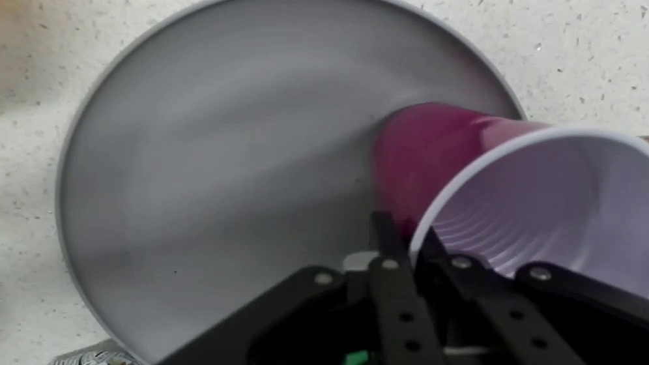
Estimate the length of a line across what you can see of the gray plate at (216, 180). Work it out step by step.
Real size ≈ 23.4 cm
Opposite edges: (72, 272), (429, 15)
Size in pixels = √((429 - 72)² + (272 - 15)²) = 440 px
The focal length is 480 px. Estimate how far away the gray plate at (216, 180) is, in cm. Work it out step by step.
Depth = focal length × real size / size in pixels = 480 × 23.4 / 440 = 25.5 cm
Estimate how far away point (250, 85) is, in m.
0.240
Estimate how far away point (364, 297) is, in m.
0.120
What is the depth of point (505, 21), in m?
0.235
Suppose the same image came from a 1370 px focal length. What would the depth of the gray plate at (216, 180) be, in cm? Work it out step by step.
Depth = focal length × real size / size in pixels = 1370 × 23.4 / 440 = 72.9 cm
